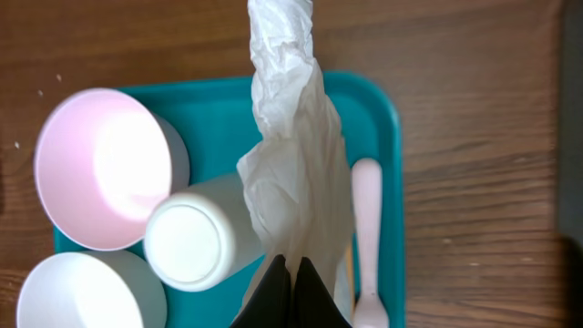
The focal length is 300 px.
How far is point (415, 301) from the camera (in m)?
0.224
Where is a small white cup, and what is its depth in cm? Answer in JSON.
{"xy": [201, 240], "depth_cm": 16.0}
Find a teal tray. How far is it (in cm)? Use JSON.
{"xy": [205, 106], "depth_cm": 24.7}
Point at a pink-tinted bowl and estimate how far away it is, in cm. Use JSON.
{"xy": [112, 158], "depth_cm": 25.7}
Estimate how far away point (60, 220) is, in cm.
22.8
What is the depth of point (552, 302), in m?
0.206
